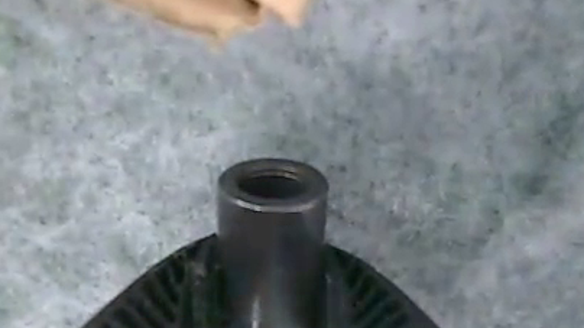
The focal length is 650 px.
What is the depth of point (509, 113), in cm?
12.4
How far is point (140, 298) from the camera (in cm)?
10.4
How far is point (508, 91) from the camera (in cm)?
12.3
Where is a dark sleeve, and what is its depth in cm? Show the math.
Position in the image: (269, 229)
Opposite edges: (223, 267), (324, 266)
Span in pixels = √((324 − 223)² + (267 − 266)²) = 101 px
Real span ≈ 1.7 cm
Distance from the camera = focal length × real span / span in pixels = 650 × 1.7 / 101 = 10.9 cm
